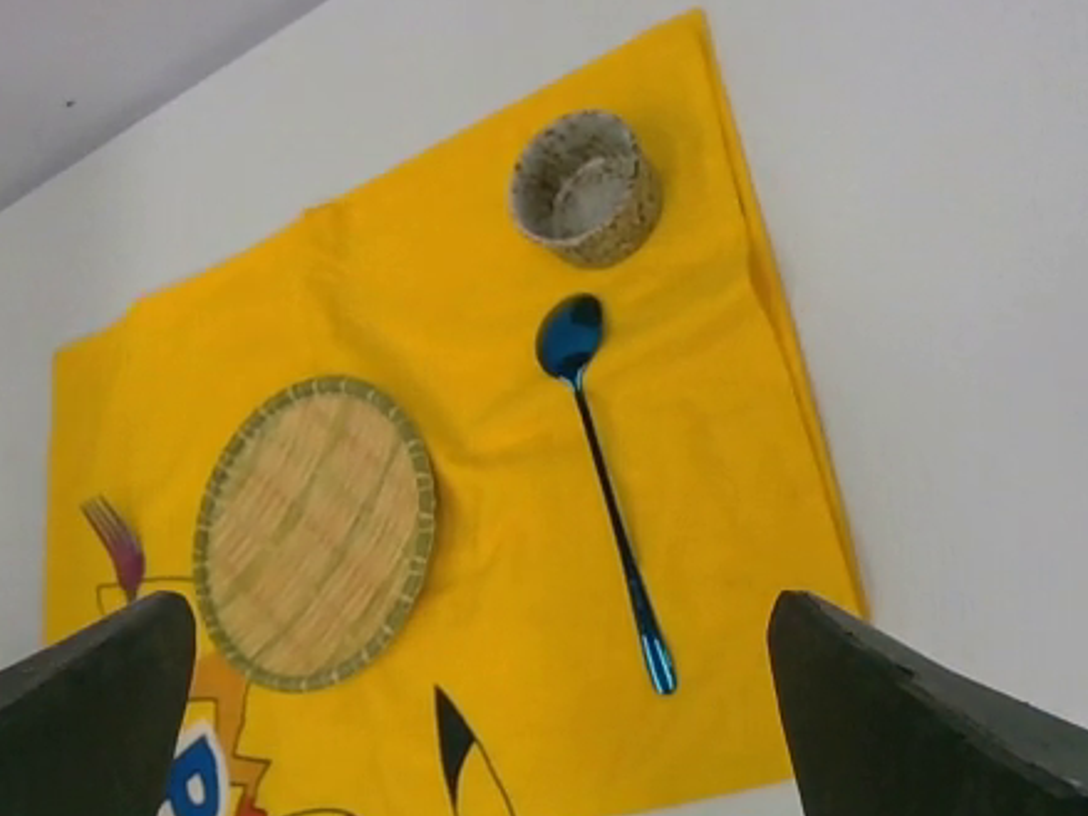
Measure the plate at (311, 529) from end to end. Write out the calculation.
Actual size ≈ 18.2 cm
Edges: (317, 378), (317, 688)
Size in pixels = 688 − 378 = 310 px
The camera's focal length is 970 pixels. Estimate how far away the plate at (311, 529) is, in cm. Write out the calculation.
Distance from the camera = focal length × actual size ÷ size in pixels = 970 × 18.2 ÷ 310 = 56.9 cm
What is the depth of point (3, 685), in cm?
10.3
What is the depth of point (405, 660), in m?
0.510
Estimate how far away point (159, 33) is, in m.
0.692
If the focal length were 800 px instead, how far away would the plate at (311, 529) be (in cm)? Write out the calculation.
Distance from the camera = focal length × actual size ÷ size in pixels = 800 × 18.2 ÷ 310 = 47.0 cm
